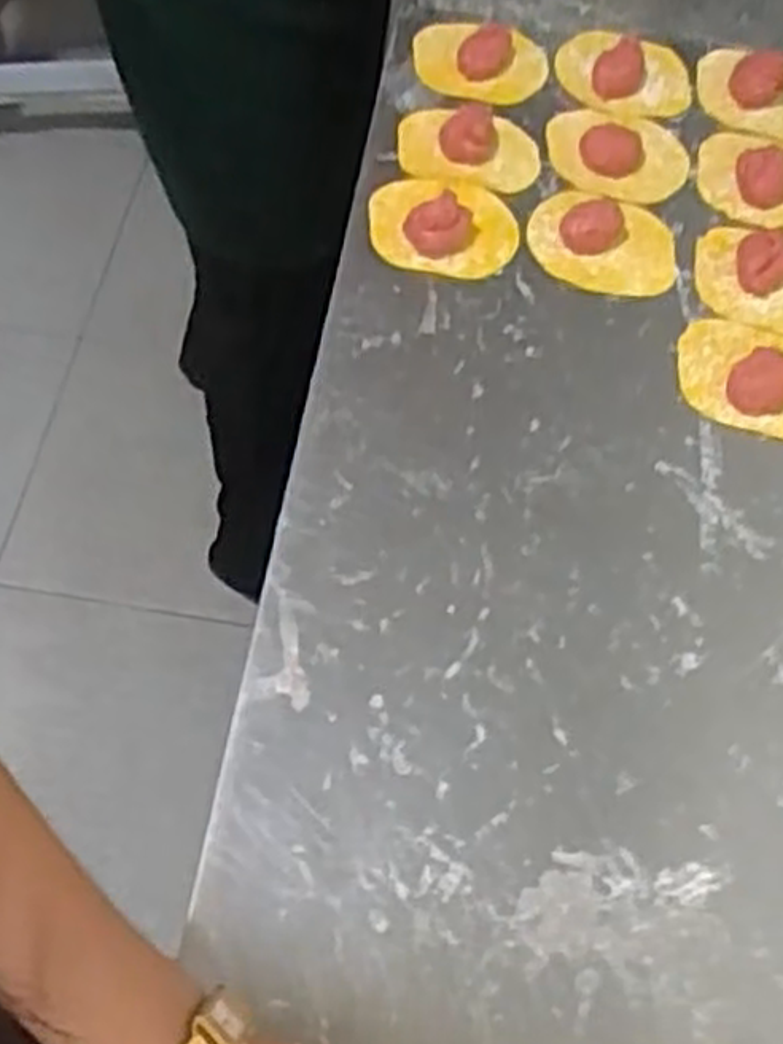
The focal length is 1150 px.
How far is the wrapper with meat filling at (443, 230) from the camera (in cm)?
66.9
